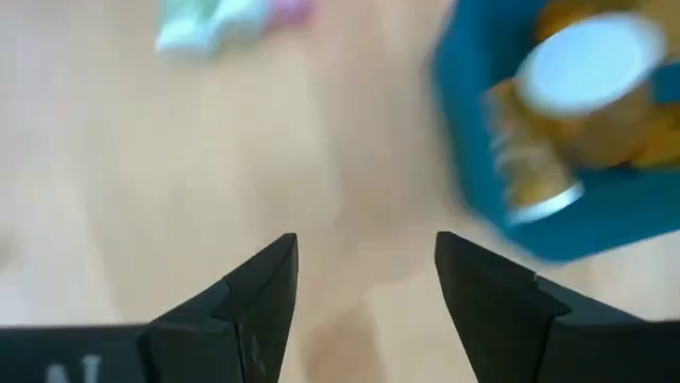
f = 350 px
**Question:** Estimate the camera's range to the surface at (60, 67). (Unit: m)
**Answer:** 0.186 metres

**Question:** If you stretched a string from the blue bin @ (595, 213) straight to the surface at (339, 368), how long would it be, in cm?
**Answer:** 16.4 centimetres

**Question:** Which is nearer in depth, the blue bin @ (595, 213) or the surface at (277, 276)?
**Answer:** the surface at (277, 276)

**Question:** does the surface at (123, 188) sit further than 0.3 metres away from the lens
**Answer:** no

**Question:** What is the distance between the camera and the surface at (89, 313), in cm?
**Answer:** 19.5 centimetres

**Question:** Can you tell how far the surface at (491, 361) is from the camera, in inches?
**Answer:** 3.0 inches

